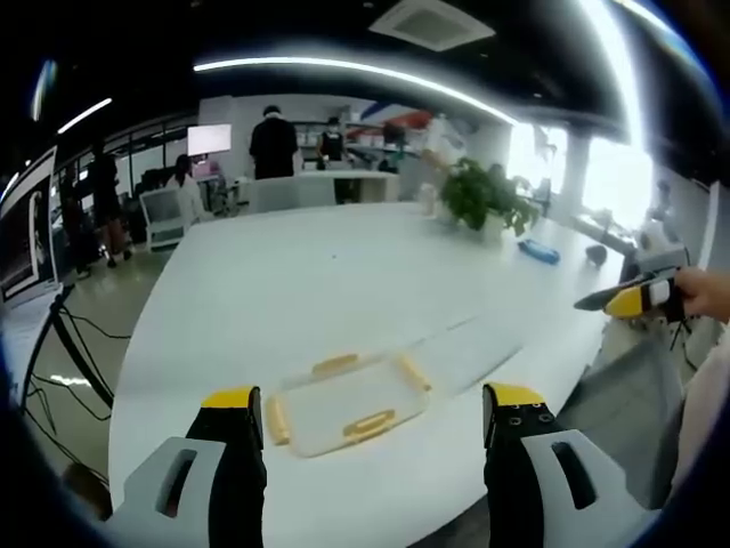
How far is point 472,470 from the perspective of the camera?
180 millimetres

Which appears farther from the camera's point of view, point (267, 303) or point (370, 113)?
point (370, 113)

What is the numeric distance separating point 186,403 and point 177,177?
7.191 feet

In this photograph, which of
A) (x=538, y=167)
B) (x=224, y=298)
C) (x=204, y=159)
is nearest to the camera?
(x=224, y=298)

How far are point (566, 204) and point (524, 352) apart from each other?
4.450m

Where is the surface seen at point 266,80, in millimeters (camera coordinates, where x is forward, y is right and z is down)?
(3149, -2006, -3670)

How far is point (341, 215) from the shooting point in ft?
3.369

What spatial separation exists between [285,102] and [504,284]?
5236mm

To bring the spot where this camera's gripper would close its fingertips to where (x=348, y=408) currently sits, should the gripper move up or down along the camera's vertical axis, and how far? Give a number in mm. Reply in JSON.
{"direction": "down", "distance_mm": 110}

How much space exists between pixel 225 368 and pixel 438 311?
381 millimetres

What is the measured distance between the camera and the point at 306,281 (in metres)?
0.512

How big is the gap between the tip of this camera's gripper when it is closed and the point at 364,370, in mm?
206

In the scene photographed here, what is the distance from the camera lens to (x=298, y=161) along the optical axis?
2572 millimetres

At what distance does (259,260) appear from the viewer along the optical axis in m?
0.593

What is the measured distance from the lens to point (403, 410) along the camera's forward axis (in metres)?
0.258

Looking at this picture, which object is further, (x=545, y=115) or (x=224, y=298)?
(x=545, y=115)

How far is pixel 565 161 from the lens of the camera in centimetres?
301.5

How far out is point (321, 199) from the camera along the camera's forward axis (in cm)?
116.2

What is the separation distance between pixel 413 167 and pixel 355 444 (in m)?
2.300

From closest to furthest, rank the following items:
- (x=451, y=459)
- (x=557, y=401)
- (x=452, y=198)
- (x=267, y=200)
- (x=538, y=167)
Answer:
(x=451, y=459) < (x=557, y=401) < (x=452, y=198) < (x=267, y=200) < (x=538, y=167)

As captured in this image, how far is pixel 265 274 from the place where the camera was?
1.733 ft

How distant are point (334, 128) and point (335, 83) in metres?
1.025

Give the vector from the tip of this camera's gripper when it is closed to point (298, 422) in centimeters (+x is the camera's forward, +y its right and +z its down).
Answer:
(10.7, -8.2, 12.0)

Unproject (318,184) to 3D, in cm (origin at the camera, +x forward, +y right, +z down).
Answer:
(113.4, -26.7, -44.9)

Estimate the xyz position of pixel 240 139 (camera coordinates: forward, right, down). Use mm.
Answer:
(3605, -2527, -2570)

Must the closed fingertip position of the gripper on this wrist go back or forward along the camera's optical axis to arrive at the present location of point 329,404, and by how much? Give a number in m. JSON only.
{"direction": "forward", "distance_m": 0.136}
